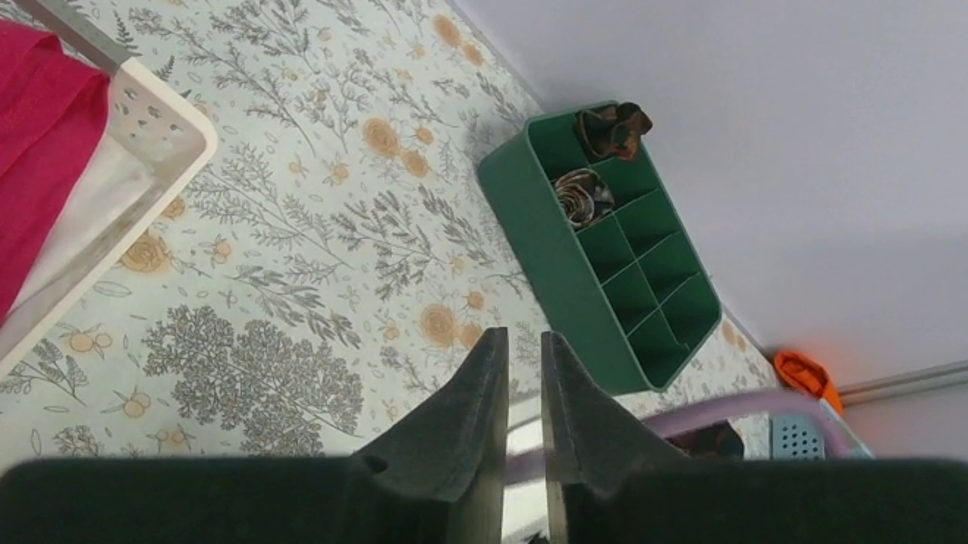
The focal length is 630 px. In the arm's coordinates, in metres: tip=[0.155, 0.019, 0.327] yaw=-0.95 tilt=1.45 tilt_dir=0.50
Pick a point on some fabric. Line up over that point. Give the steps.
Fabric: at (9, 103)
Spot straight below the gripper: (129, 502)
Gap right in the image ≈ -0.123 m
Gap up in the image ≈ 0.173 m
Image right, in the arm's axes = (cos(yaw), sin(yaw)) = (cos(-0.95), sin(-0.95)) = (0.582, -0.813)
Image up, in the arm's axes = (-sin(yaw), cos(yaw)) = (0.813, 0.582)
Move = gap right · image right + gap up · image up = -0.123 · (0.582, -0.813) + 0.173 · (0.813, 0.582) = (0.069, 0.201) m
Target = tip + move = (0.155, 0.019) + (0.069, 0.201) = (0.224, 0.220) m
Distance to move = √(0.069² + 0.201²) = 0.213 m
Lined up to begin with (within 0.02 m)? 0.213 ≥ 0.02, so no
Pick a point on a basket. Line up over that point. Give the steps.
Basket: at (156, 148)
Spot straight below the gripper: (129, 502)
Gap right in the image ≈ -0.055 m, ignoring height (the point only appears right of the landing spot because of the viewpoint)
Gap up in the image ≈ 0.186 m
Image right, in the arm's axes = (cos(yaw), sin(yaw)) = (cos(-0.95), sin(-0.95)) = (0.582, -0.813)
Image up, in the arm's axes = (-sin(yaw), cos(yaw)) = (0.813, 0.582)
Move = gap right · image right + gap up · image up = -0.055 · (0.582, -0.813) + 0.186 · (0.813, 0.582) = (0.119, 0.153) m
Target = tip + move = (0.155, 0.019) + (0.119, 0.153) = (0.274, 0.172) m
Distance to move = √(0.119² + 0.153²) = 0.194 m
Lined up to begin with (within 0.02 m)? 0.194 ≥ 0.02, so no
